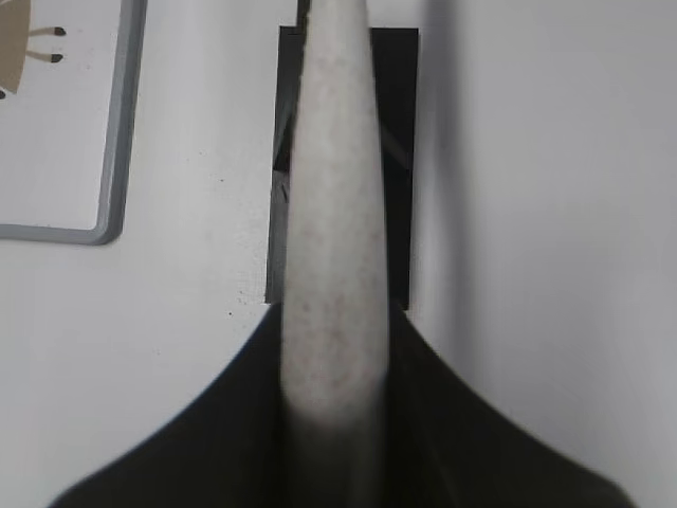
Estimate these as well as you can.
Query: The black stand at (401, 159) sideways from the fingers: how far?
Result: 3.5 cm to the right.
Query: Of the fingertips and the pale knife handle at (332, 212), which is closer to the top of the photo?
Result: The pale knife handle at (332, 212).
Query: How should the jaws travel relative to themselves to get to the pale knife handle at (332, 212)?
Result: 0.1 cm to the left, 4.1 cm up, 1.9 cm back.
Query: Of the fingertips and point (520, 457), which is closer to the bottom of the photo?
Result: Point (520, 457).
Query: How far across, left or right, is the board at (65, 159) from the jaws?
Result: 15.0 cm to the left.
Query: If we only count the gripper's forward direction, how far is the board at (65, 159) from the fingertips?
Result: 19.3 cm.
